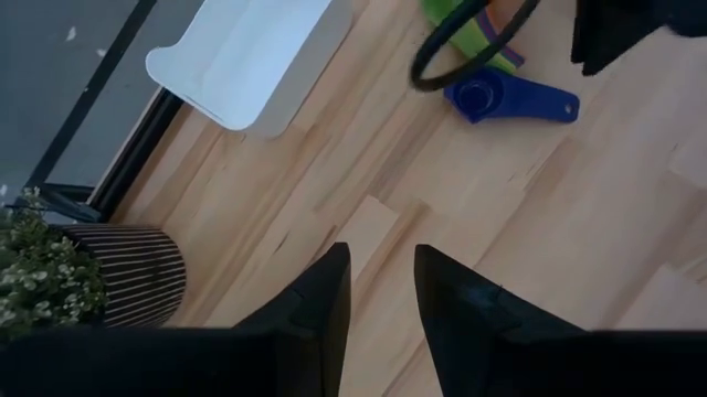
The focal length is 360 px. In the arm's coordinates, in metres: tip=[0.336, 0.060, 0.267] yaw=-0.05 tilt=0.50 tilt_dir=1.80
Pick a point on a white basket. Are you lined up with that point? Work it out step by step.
White basket: pixel (244, 64)
Spot straight below the gripper: (405, 252)
Error right in the picture ≈ -0.182 m
Error up in the picture ≈ 0.219 m
Picture right, in the arm's axes = (cos(yaw), sin(yaw)) = (cos(-0.05), sin(-0.05)) = (0.999, -0.050)
Picture up, in the arm's axes = (-sin(yaw), cos(yaw)) = (0.050, 0.999)
Move = error right * picture right + error up * picture up = -0.182 * (0.999, -0.050) + 0.219 * (0.050, 0.999) = (-0.171, 0.228) m
New position = tip + move = (0.336, 0.060) + (-0.171, 0.228) = (0.165, 0.288) m
Length of the move = sqrt((-0.171)^2 + 0.228^2) = 0.285 m
Lined up (within 0.02 m)? 0.285 >= 0.02, so no
